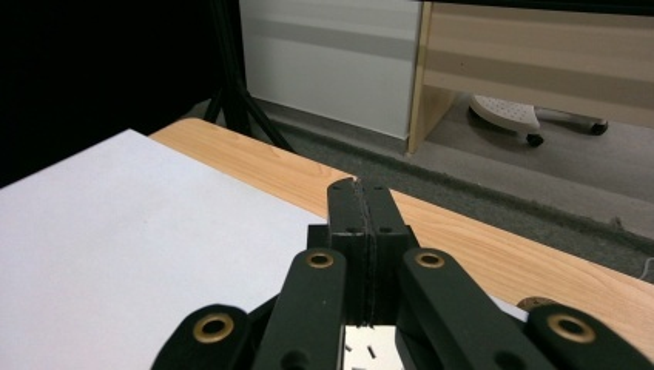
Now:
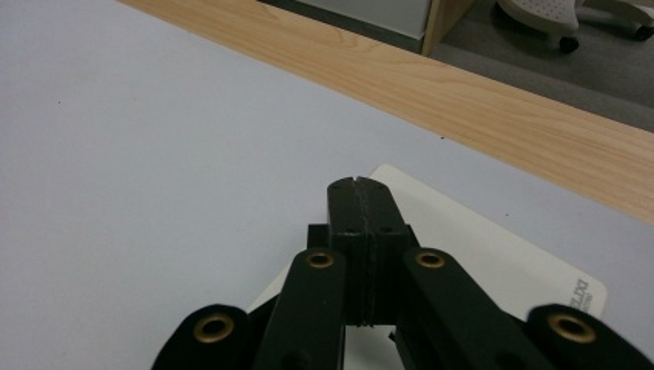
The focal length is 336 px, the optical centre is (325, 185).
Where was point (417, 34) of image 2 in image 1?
[402, 135]
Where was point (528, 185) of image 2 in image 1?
hidden
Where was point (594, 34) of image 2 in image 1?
[556, 131]
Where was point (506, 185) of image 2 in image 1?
hidden
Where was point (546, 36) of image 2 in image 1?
[515, 133]
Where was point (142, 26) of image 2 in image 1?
[192, 169]
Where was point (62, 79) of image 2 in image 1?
[145, 206]
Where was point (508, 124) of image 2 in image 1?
[422, 228]
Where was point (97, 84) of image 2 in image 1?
[167, 209]
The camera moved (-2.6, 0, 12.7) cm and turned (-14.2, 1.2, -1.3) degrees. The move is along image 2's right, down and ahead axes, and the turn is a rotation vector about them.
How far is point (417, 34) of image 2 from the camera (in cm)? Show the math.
Match in image 1: (402, 135)
Lens distortion: small
Without the rotation = (402, 135) rotated by (14.2, -1.2, 1.3) degrees = (402, 47)
Shift in x = 402 - 417 = -15 px
Pixels from centre = 402 - 325 = 77 px
Depth = (focal length * move right - pixels from centre * move ahead) / shift = (336 * (-2.6) - 77 * 12.7) / (-15) = (-873.6 - 977.9) / (-15) = -1851.5 / (-15) = 123.4 cm
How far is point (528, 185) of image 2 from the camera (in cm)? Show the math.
Match in image 1: hidden, so can't triangulate
Estimated depth: about 15.7 cm
